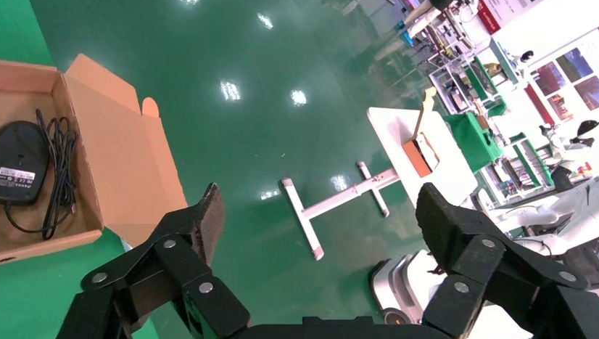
The distance from the camera to the surface at (253, 242) is 1.56 m.
The distance of the surface at (341, 131) from the surface at (25, 222) is about 2.45 m.
The camera sees the surface at (260, 220) at a depth of 1.65 m.
The estimated depth of the surface at (147, 85) from the camera is 1.52 m.
Comparing the surface at (101, 94) and the surface at (324, 303), the more distant object is the surface at (324, 303).
